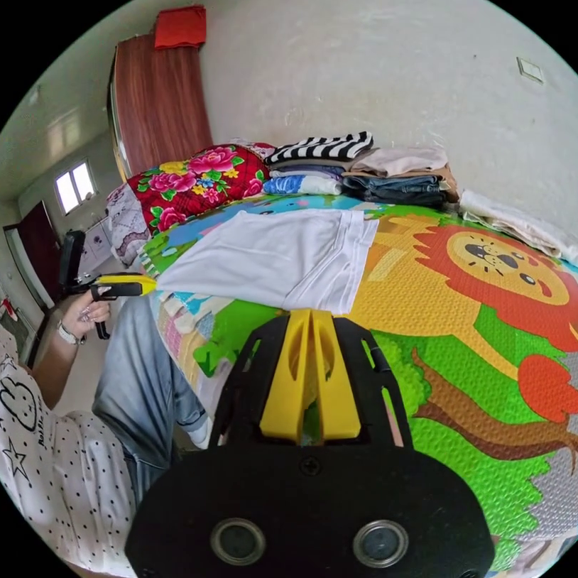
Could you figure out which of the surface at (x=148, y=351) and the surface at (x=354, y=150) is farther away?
The surface at (x=354, y=150)
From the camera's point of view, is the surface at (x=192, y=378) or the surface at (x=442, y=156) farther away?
The surface at (x=442, y=156)
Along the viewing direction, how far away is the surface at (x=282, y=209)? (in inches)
33.1 inches
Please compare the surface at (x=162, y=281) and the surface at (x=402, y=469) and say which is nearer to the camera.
The surface at (x=402, y=469)
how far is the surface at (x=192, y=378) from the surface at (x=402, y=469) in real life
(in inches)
14.0 inches
